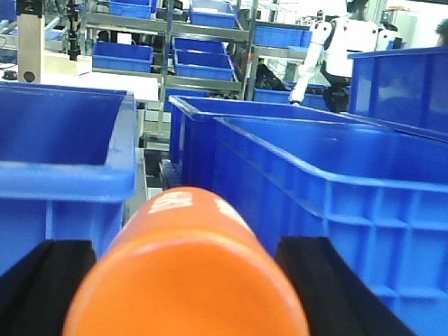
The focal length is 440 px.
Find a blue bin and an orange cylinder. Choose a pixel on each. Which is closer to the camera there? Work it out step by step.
Blue bin: pixel (343, 182), depth ≈ 28.4 cm
Orange cylinder: pixel (186, 297), depth ≈ 8.3 cm
Compare the depths: 8.3 < 28.4
Closer: orange cylinder
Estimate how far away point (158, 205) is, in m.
0.123
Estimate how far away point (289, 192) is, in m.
0.352
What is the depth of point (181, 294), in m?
0.083
